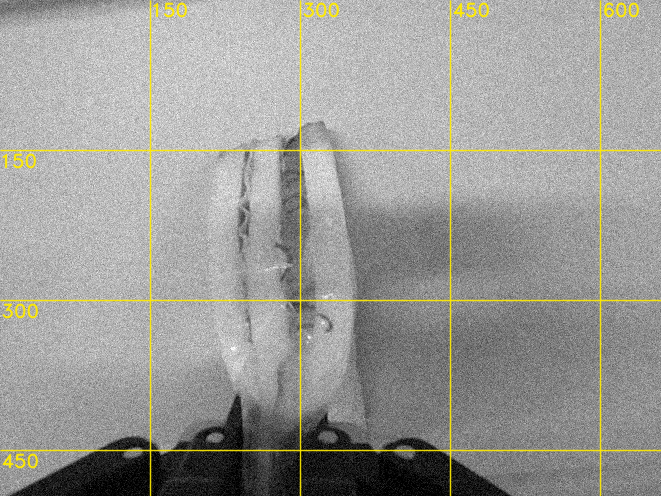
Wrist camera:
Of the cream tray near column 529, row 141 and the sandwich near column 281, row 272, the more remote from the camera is the cream tray.
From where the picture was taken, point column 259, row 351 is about 0.136 meters away.
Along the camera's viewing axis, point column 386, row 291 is 0.215 meters out.
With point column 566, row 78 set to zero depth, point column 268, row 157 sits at -0.028 meters.
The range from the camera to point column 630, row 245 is 0.212 meters.
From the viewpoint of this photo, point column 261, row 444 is 0.123 meters away.
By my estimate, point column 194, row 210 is 0.206 meters from the camera.
